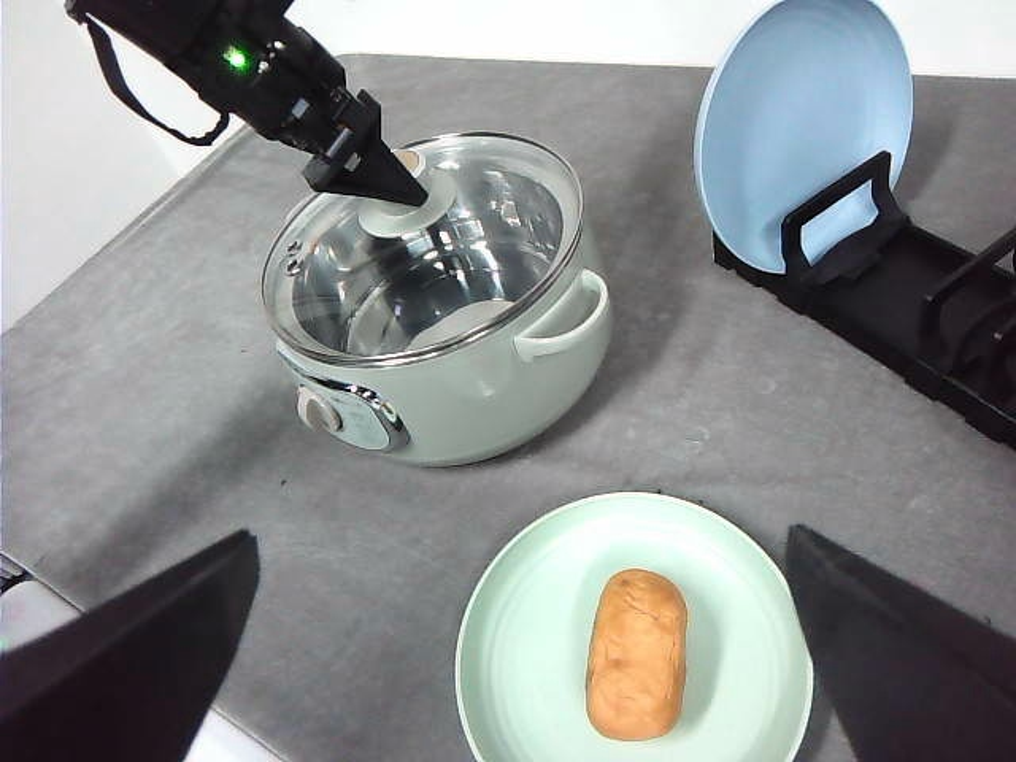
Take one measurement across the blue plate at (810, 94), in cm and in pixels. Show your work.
Physical span: about 19.3 cm
Opposite edges: (703, 199), (900, 41)
Span in pixels = sqrt((900 - 703)^2 + (199 - 41)^2) = 253 px
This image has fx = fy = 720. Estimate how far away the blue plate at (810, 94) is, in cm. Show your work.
Depth = focal length * physical span / span in pixels = 720 * 19.3 / 253 = 54.9 cm
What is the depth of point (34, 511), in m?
0.629
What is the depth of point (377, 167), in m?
0.460
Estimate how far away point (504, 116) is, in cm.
86.1
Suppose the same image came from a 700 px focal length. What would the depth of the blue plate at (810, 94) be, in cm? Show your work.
Depth = focal length * physical span / span in pixels = 700 * 19.3 / 253 = 53.4 cm
